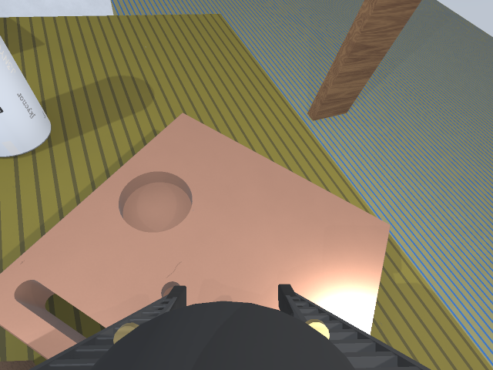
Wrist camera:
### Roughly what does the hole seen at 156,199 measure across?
5 centimeters.

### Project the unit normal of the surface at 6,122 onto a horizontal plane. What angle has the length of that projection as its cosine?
0 degrees.

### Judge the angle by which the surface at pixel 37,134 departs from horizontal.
90 degrees.

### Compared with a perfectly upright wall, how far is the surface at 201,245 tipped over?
90 degrees.

